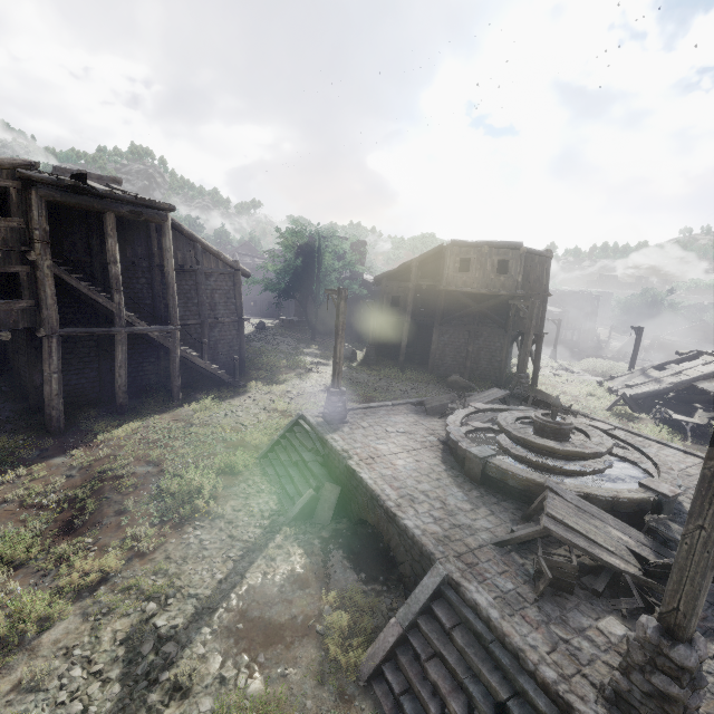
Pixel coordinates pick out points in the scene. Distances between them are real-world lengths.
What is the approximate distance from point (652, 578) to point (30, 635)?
11.5 meters

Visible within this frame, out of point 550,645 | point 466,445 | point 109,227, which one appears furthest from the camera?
point 109,227

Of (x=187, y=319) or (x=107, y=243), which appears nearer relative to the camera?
(x=107, y=243)

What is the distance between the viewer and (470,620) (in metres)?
5.80

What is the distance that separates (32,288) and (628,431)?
23.3m

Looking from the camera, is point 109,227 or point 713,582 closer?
point 713,582

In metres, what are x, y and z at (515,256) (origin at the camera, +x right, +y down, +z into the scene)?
(10.06, -6.39, 22.59)

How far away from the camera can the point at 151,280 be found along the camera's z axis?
1806 centimetres

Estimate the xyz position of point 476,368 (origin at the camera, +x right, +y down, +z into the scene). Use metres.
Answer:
(8.81, 0.86, 26.22)

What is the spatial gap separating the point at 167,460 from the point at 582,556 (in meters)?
12.1

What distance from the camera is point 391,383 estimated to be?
24266 millimetres

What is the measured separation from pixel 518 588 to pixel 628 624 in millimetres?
1653

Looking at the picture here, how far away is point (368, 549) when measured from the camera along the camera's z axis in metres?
9.04

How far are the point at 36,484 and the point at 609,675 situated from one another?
14969 mm

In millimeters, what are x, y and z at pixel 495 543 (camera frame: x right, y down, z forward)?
(2840, 3822, 7301)

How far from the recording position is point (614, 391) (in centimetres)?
2464

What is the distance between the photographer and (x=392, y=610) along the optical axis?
7395mm

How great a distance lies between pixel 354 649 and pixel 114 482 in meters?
8.86

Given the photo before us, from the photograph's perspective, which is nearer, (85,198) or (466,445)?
(466,445)

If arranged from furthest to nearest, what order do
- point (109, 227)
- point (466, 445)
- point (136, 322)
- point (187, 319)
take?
1. point (187, 319)
2. point (136, 322)
3. point (109, 227)
4. point (466, 445)

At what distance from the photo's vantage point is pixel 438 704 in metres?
5.37

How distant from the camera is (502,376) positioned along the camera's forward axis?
2584cm

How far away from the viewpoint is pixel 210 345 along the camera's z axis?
69.2 ft
